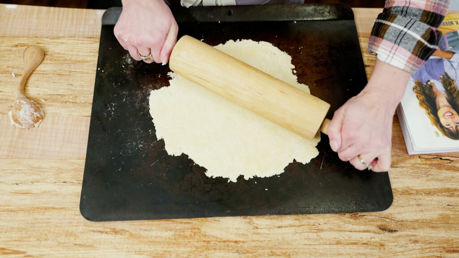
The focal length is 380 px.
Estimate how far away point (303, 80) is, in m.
0.635
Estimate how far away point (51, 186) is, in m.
0.567
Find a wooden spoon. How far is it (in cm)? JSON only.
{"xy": [23, 104], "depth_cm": 59.2}
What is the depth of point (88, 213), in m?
0.552
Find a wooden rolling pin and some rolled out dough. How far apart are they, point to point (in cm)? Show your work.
Wooden rolling pin: at (250, 88), depth ≈ 56.2 cm
Rolled out dough: at (229, 122), depth ≈ 59.9 cm
Difference across the image ≈ 5.9 cm
Depth difference = 59.9 − 56.2 = 3.7 cm
Total distance = √(difference across the image² + depth difference²) = √(5.9² + 3.7²) = 7.0 cm
